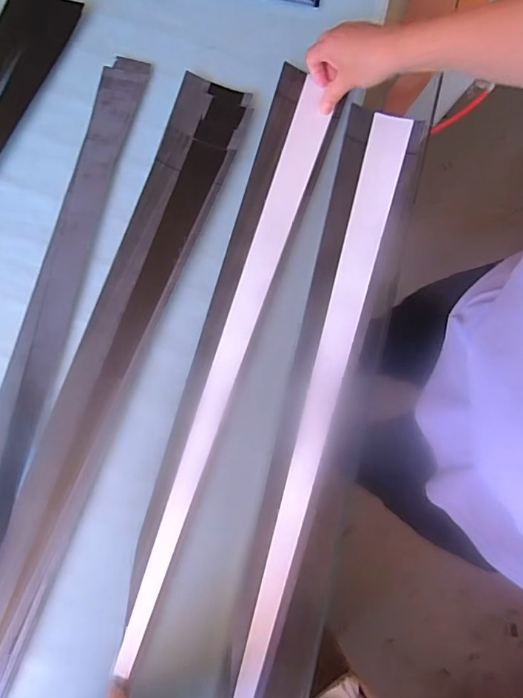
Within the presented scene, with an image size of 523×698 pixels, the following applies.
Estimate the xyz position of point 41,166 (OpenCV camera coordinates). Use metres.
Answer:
(-0.288, -0.237, 0.490)

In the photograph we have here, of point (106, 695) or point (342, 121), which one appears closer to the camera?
point (106, 695)

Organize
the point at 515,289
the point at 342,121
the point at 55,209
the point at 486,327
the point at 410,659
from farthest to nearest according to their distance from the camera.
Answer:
the point at 410,659 → the point at 342,121 → the point at 55,209 → the point at 486,327 → the point at 515,289

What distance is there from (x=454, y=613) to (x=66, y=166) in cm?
157.1

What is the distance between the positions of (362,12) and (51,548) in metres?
0.820

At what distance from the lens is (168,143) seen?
499 mm

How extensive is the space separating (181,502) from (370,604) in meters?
1.114

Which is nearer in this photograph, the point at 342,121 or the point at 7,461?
the point at 7,461

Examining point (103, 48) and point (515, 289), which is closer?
point (515, 289)

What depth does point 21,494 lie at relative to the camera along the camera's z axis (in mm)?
428

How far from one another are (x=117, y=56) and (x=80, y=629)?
0.697m

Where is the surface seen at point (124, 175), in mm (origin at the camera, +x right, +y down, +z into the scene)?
(-181, -226, 503)

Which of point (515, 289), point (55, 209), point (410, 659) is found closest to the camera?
point (515, 289)

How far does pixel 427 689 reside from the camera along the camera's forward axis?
1.259m

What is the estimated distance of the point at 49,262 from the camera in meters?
0.469

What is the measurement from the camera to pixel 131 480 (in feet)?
1.532

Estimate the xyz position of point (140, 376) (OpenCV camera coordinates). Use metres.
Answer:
(-0.148, 0.030, 0.480)

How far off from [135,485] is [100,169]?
1.282 ft

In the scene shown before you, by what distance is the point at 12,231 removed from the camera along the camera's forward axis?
47.0 centimetres

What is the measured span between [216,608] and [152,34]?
717 millimetres

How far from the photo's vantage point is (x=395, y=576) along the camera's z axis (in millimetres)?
1389

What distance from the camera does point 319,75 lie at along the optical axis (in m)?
0.543

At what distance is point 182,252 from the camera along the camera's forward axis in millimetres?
500
